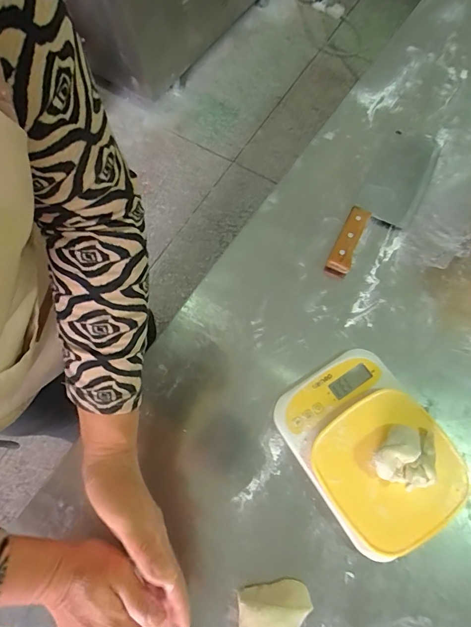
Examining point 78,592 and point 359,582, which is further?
point 359,582

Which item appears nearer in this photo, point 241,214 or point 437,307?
point 437,307

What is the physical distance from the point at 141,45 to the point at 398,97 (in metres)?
1.253

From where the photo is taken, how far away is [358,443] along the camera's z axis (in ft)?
1.377

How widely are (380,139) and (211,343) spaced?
41.4 centimetres

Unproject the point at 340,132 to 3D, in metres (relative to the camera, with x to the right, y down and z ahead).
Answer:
(0.165, -0.284, 0.603)

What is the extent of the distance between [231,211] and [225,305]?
39.38 inches

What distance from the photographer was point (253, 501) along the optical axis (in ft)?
1.406

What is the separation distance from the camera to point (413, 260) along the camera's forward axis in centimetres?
52.2

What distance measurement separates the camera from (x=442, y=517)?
1.293ft

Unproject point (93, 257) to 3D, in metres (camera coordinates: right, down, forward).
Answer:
(-0.114, -0.045, 0.307)

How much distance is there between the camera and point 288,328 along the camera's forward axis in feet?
1.624

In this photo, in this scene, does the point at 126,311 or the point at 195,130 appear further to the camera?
the point at 195,130

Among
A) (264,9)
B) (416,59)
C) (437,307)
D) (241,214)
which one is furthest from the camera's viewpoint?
(264,9)

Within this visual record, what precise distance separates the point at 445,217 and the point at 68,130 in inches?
19.87

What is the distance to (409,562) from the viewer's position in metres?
0.409

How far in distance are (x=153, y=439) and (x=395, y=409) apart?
0.280 meters

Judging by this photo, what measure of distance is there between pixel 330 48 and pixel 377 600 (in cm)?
191.5

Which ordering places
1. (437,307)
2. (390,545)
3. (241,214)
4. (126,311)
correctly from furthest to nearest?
(241,214), (437,307), (390,545), (126,311)

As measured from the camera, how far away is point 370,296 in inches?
20.13

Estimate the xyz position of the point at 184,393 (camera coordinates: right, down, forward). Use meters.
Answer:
(-0.064, 0.100, 0.480)

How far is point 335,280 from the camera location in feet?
1.721

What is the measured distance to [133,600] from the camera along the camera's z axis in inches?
13.53
